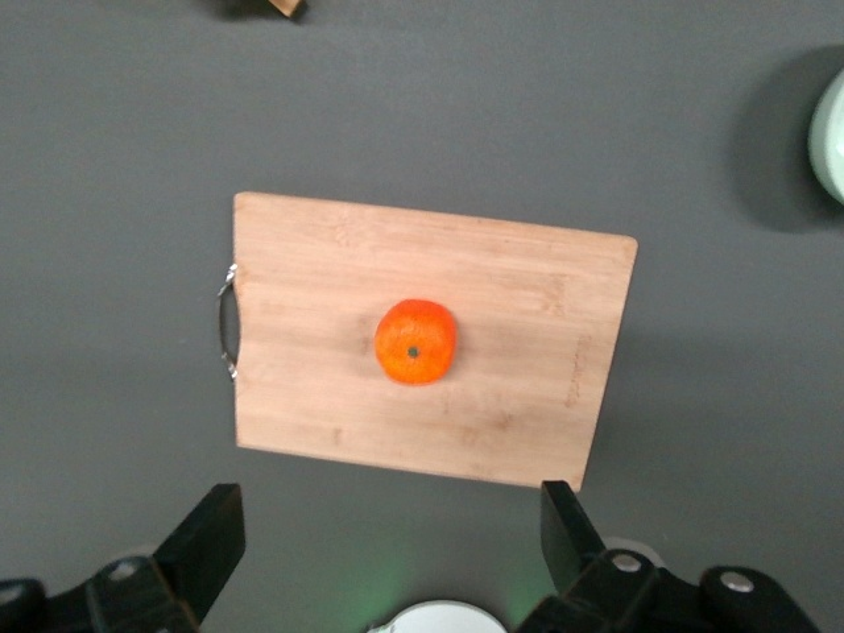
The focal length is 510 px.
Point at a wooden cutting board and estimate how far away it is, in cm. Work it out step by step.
Location: (534, 293)
Opposite edges: (240, 318), (609, 364)
Size in the image = sqrt((609 - 240)^2 + (364 - 318)^2) = 372 px
True size: about 32.4 cm
Distance = focal length * true size / size in the image = 510 * 32.4 / 372 = 44.4 cm
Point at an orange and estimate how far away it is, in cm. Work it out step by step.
Location: (417, 330)
Opposite edges: (415, 300), (415, 384)
Size in the image = 384 - 300 = 84 px
True size: about 6.7 cm
Distance = focal length * true size / size in the image = 510 * 6.7 / 84 = 40.7 cm
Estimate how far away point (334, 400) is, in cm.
46.7
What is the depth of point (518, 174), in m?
0.411
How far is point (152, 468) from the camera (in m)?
0.515
